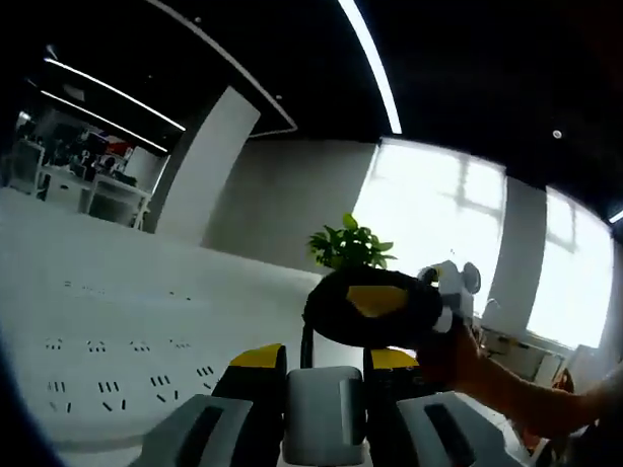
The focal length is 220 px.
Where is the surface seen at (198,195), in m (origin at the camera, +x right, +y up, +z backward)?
(-1.387, 0.491, -2.345)

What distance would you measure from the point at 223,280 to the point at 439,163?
8.235 feet

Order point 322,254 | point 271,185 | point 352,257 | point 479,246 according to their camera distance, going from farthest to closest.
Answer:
point 271,185, point 479,246, point 322,254, point 352,257

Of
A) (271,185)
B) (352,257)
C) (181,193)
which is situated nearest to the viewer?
(352,257)

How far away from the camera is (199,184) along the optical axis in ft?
7.61

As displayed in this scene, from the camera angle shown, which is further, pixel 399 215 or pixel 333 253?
pixel 399 215

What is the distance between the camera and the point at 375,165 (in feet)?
8.07

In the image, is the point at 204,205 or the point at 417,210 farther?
the point at 204,205

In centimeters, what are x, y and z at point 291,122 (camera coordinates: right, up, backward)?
(-29.8, 164.6, -284.4)

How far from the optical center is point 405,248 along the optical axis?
2051mm

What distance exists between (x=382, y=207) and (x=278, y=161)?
1.72 metres

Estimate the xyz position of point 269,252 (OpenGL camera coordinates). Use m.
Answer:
(-0.545, -0.246, -2.731)

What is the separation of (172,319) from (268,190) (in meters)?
2.92

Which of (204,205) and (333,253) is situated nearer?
(333,253)

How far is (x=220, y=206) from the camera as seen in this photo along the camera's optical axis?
3.48m

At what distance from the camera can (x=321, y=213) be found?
252.8 cm

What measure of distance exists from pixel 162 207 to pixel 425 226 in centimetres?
290.0

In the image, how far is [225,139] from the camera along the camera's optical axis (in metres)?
2.40

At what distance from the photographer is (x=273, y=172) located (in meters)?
3.08

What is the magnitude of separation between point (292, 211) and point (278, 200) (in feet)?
1.04

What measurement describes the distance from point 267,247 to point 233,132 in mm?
1616

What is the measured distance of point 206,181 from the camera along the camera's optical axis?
2389 millimetres

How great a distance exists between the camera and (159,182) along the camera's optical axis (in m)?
2.28
